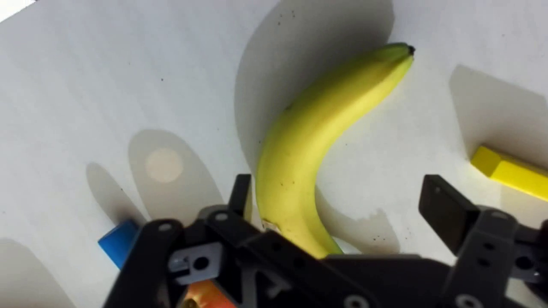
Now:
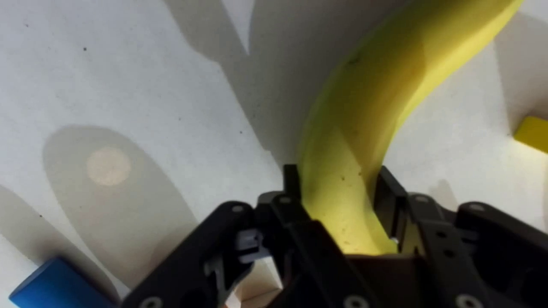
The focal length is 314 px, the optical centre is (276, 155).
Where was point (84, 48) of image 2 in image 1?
[162, 79]
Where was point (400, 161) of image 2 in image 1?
[378, 173]
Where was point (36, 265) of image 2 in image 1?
[114, 224]
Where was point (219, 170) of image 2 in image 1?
[242, 168]
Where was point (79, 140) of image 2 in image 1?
[152, 139]
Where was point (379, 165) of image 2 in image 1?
moved
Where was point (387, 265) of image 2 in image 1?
on the gripper
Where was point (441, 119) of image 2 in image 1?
[409, 143]
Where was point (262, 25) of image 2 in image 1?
[277, 69]
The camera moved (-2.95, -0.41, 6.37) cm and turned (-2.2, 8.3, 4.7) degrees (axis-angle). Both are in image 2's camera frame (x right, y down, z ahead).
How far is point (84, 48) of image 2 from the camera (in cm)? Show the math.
Same point in image 1: (162, 79)
Lens distortion: small
Without the rotation = (162, 79) rotated by (2.2, -8.3, -4.7) degrees = (99, 73)
Shift in y = 73 − 48 = 25 px
Pixels from centre = 73 − 155 = -82 px
Depth = (focal length × move down − pixels from centre × move ahead) / shift = (314 × (-0.41) − (-82) × 6.37) / 25 = (-128.74 − (-522.34)) / 25 = 393.6 / 25 = 15.7 cm
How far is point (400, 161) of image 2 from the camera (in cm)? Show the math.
Same point in image 1: (378, 173)
Lens distortion: small
Without the rotation = (378, 173) rotated by (2.2, -8.3, -4.7) degrees = (330, 154)
Shift in x = 330 − 400 = -70 px
Pixels from centre = 330 − 276 = 54 px
Depth = (focal length × move right − pixels from centre × move ahead) / shift = (314 × (-2.95) − 54 × 6.37) / (-70) = (-926.3 − 343.98) / (-70) = -1270.28 / (-70) = 18.1 cm
